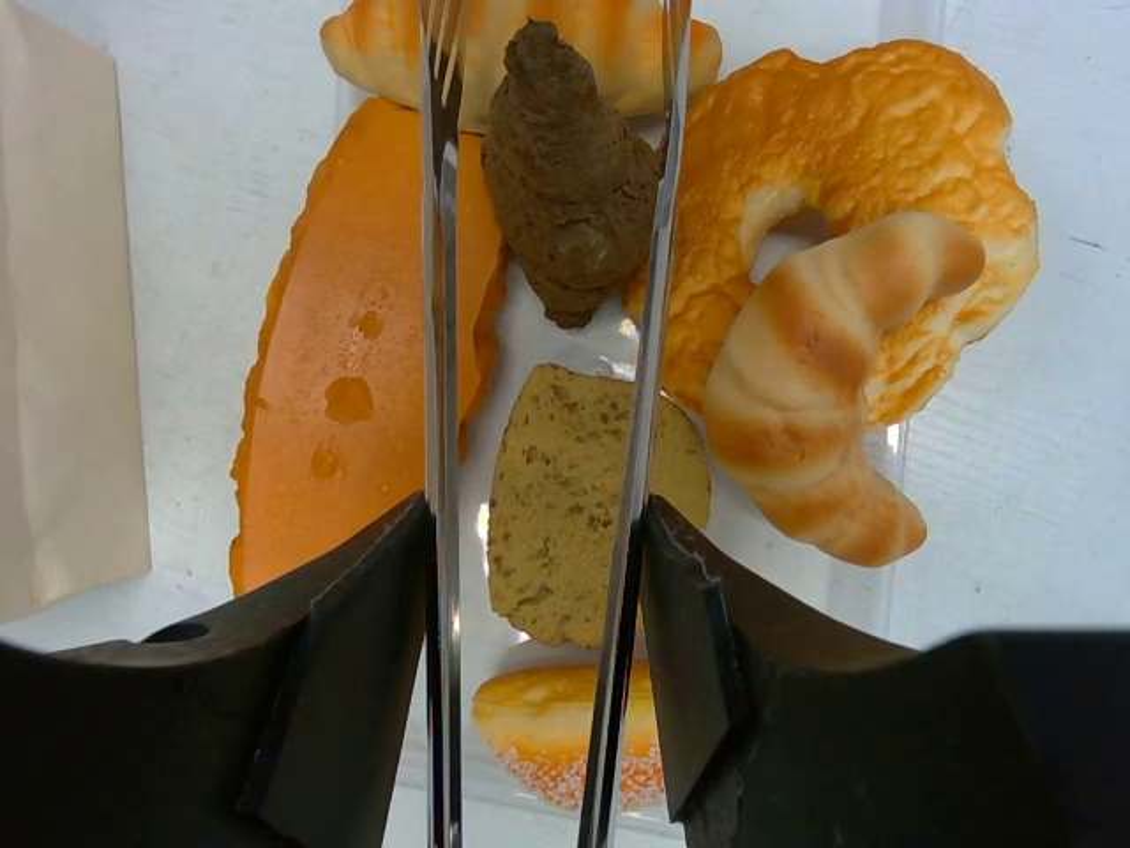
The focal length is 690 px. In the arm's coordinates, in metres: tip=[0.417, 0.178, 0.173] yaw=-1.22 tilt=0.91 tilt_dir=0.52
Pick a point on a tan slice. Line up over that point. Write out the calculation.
Tan slice: at (565, 504)
Going straight down, the gripper lands at: (617, 478)
Gap right in the picture ≈ -0.021 m
Gap up in the picture ≈ -0.011 m
Picture right, in the arm's axes = (cos(yaw), sin(yaw)) = (cos(-1.22), sin(-1.22)) = (0.344, -0.939)
Picture up, in the arm's axes = (-sin(yaw), cos(yaw)) = (0.939, 0.344)
Move = gap right * picture right + gap up * picture up = -0.021 * (0.344, -0.939) + (-0.011) * (0.939, 0.344) = (-0.018, 0.016) m
New position = tip + move = (0.417, 0.178) + (-0.018, 0.016) = (0.399, 0.194) m
Distance to move = sqrt((-0.018)^2 + 0.016^2) = 0.024 m
Lined up already (within 0.02 m)? 0.024 >= 0.02, so no
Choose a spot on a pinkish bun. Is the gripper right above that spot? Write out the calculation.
Pinkish bun: at (548, 716)
Going straight down, the gripper lands at: (617, 478)
Gap right in the picture ≈ -0.022 m
Gap up in the picture ≈ -0.088 m
Picture right, in the arm's axes = (cos(yaw), sin(yaw)) = (cos(-1.22), sin(-1.22)) = (0.344, -0.939)
Picture up, in the arm's axes = (-sin(yaw), cos(yaw)) = (0.939, 0.344)
Move = gap right * picture right + gap up * picture up = -0.022 * (0.344, -0.939) + (-0.088) * (0.939, 0.344) = (-0.090, -0.010) m
New position = tip + move = (0.417, 0.178) + (-0.090, -0.010) = (0.327, 0.168) m
Distance to move = sqrt((-0.090)^2 + (-0.010)^2) = 0.091 m
Lined up (within 0.02 m)? 0.091 >= 0.02, so no
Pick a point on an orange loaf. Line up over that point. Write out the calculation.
Orange loaf: at (345, 407)
Going straight down, the gripper lands at: (617, 478)
Gap right in the picture ≈ -0.101 m
Gap up in the picture ≈ 0.026 m
Picture right, in the arm's axes = (cos(yaw), sin(yaw)) = (cos(-1.22), sin(-1.22)) = (0.344, -0.939)
Picture up, in the arm's axes = (-sin(yaw), cos(yaw)) = (0.939, 0.344)
Move = gap right * picture right + gap up * picture up = -0.101 * (0.344, -0.939) + 0.026 * (0.939, 0.344) = (-0.010, 0.104) m
New position = tip + move = (0.417, 0.178) + (-0.010, 0.104) = (0.407, 0.282) m
Distance to move = sqrt((-0.010)^2 + 0.104^2) = 0.104 m
Lined up already (within 0.02 m)? 0.104 >= 0.02, so no
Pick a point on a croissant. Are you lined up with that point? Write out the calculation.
Croissant: at (830, 398)
Going straight down, the gripper lands at: (617, 478)
Gap right in the picture ≈ 0.072 m
Gap up in the picture ≈ 0.028 m
Picture right, in the arm's axes = (cos(yaw), sin(yaw)) = (cos(-1.22), sin(-1.22)) = (0.344, -0.939)
Picture up, in the arm's axes = (-sin(yaw), cos(yaw)) = (0.939, 0.344)
Move = gap right * picture right + gap up * picture up = 0.072 * (0.344, -0.939) + 0.028 * (0.939, 0.344) = (0.051, -0.058) m
New position = tip + move = (0.417, 0.178) + (0.051, -0.058) = (0.468, 0.120) m
Distance to move = sqrt(0.051^2 + (-0.058)^2) = 0.077 m
Lined up (within 0.02 m)? 0.077 >= 0.02, so no
